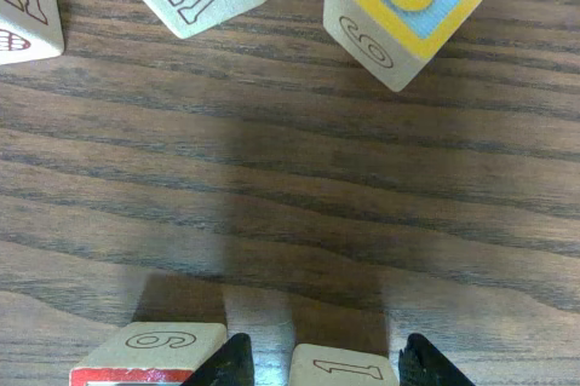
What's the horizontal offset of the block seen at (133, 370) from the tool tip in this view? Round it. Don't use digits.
left by four centimetres
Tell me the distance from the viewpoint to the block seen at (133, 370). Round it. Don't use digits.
nine centimetres
